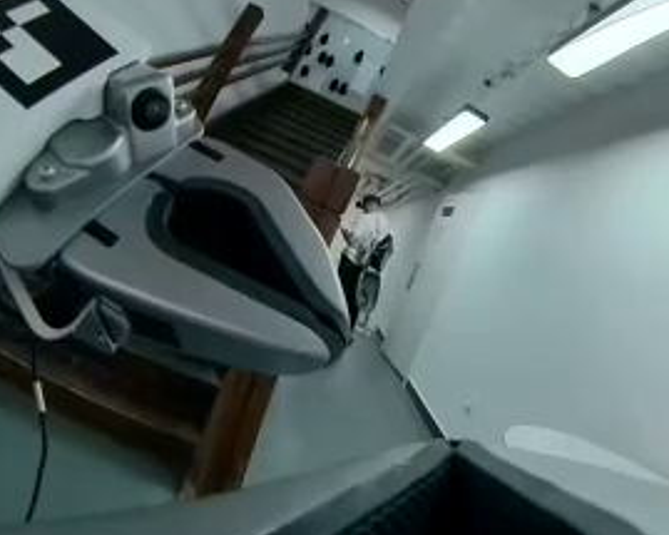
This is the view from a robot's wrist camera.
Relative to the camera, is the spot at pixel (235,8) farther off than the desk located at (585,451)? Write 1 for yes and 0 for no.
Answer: 1
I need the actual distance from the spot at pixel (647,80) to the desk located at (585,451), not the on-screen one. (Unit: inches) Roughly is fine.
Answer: 79 inches
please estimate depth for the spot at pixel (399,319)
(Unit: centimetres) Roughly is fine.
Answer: 457 centimetres
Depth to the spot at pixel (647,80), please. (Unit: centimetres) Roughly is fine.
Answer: 148 centimetres
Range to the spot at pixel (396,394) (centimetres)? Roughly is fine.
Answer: 330 centimetres
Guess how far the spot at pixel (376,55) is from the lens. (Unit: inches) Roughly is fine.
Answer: 256 inches
